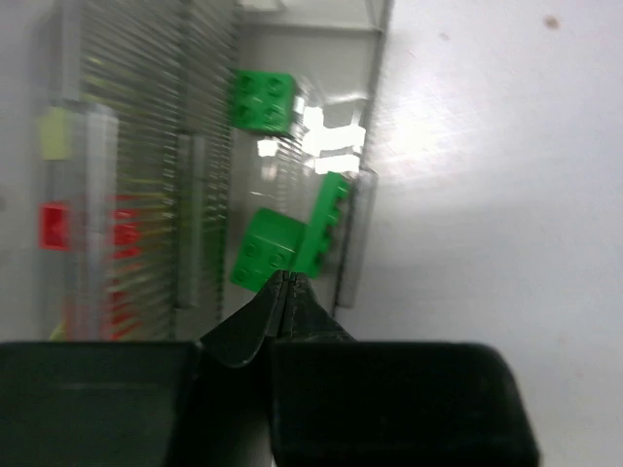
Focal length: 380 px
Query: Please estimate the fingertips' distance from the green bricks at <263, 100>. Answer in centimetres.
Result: 11.4
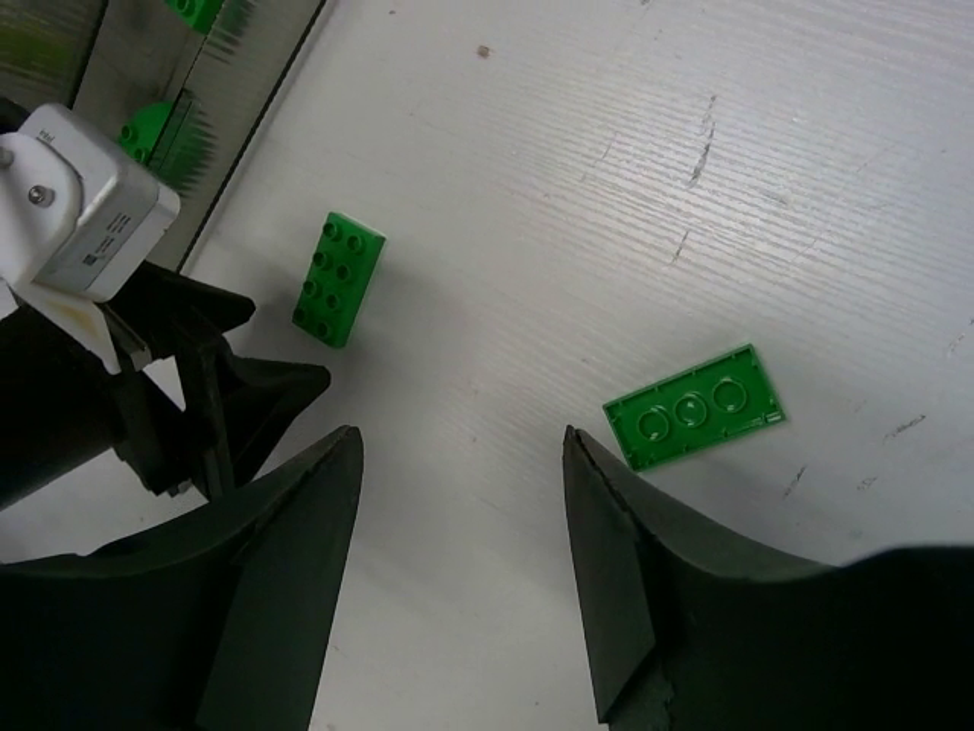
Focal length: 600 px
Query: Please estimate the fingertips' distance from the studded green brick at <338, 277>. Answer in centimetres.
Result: 18.1
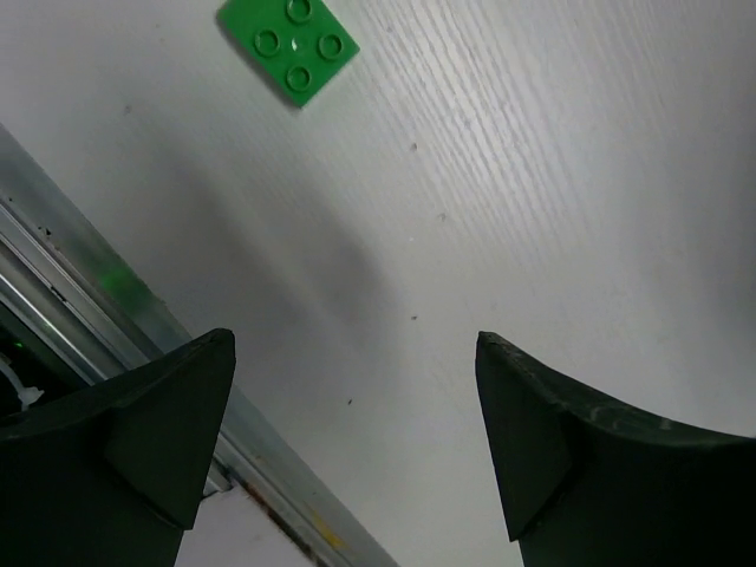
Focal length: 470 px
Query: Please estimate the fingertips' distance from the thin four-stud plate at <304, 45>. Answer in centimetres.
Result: 10.9
